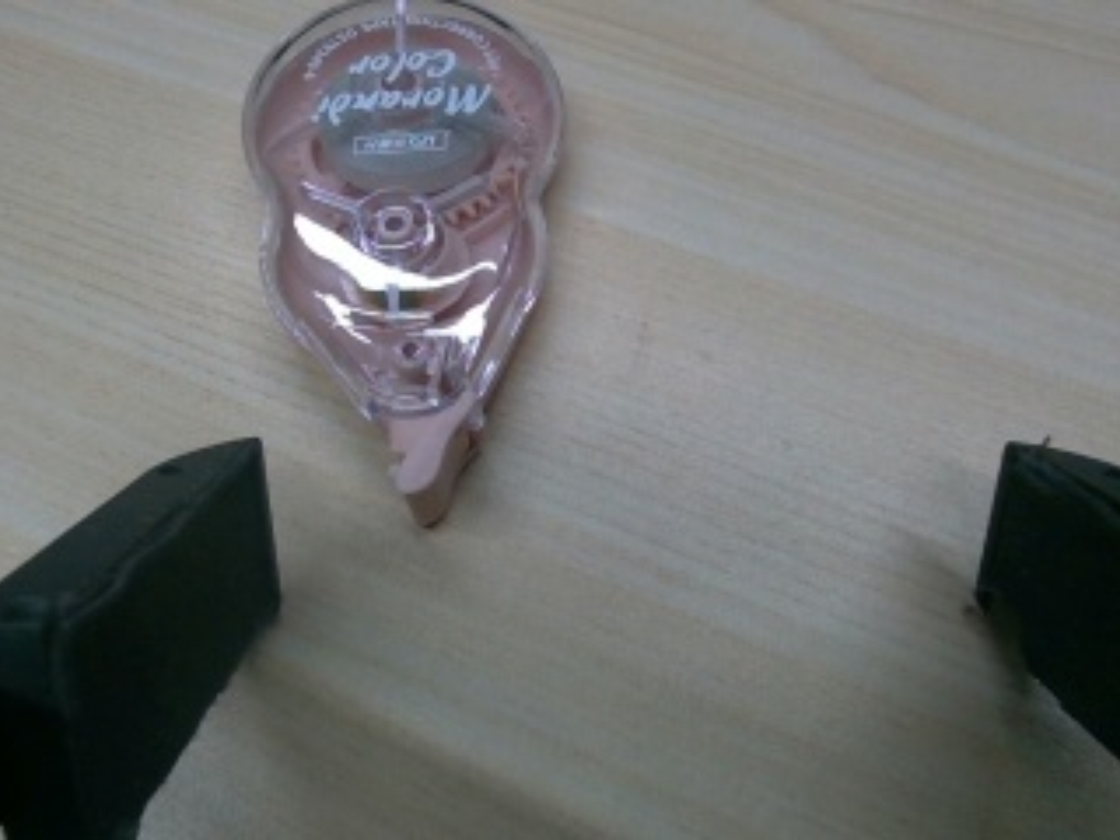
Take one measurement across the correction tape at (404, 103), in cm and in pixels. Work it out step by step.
Real span ≈ 4.2 cm
Edges: (264, 241), (542, 275)
Span in the image = √((542 - 264)² + (275 - 241)²) = 280 px
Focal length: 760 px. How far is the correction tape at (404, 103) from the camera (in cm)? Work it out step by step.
Distance = focal length · real span / span in the image = 760 · 4.2 / 280 = 11.4 cm
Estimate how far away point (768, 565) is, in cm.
10.5
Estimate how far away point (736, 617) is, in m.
0.102
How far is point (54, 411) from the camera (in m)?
0.114
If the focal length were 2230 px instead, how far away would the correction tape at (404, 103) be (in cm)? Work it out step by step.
Distance = focal length · real span / span in the image = 2230 · 4.2 / 280 = 33.5 cm
